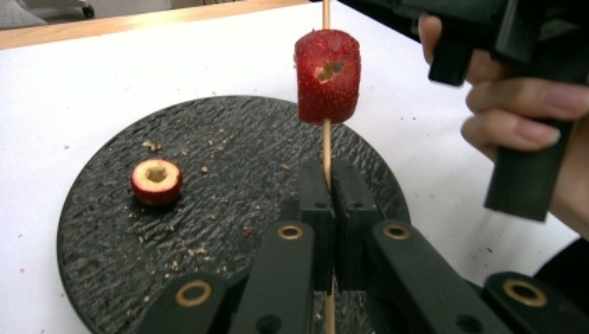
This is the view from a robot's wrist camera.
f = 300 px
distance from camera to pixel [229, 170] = 220 millimeters
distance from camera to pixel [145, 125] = 222 millimeters
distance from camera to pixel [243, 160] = 229 millimeters
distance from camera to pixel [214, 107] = 252 millimeters
